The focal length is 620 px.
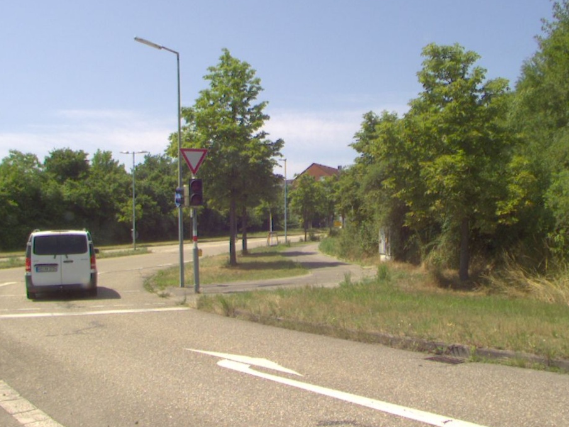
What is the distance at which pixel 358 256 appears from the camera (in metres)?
28.5

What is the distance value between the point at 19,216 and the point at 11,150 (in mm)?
8038

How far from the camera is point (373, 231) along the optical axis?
93.9 feet

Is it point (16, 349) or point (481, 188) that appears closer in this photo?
point (16, 349)

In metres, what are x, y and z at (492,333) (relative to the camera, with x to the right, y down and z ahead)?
(2.94, 1.64, 8.70)

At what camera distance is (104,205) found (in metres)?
73.6

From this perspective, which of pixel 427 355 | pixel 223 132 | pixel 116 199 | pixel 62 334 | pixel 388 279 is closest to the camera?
pixel 427 355

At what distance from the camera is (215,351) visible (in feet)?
27.6

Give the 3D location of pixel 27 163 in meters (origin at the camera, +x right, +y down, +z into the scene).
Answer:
(-27.90, -5.16, 66.98)

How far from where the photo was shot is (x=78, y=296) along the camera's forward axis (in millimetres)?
17155

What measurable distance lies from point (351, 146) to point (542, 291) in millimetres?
16285

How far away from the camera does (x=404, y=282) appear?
1773 centimetres

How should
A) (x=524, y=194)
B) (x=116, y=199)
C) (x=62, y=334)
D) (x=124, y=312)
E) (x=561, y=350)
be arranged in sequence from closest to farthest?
(x=561, y=350) < (x=62, y=334) < (x=124, y=312) < (x=524, y=194) < (x=116, y=199)

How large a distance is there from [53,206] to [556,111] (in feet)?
181

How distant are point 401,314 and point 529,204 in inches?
255

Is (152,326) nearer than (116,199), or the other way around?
(152,326)

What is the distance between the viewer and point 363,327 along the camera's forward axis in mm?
9650

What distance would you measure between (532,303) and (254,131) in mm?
15687

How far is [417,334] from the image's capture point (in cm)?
893

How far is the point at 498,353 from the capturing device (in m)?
7.80

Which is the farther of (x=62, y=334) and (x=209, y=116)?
(x=209, y=116)

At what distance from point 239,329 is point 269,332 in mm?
648

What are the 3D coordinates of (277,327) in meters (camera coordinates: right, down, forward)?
(-0.13, 1.96, 10.89)
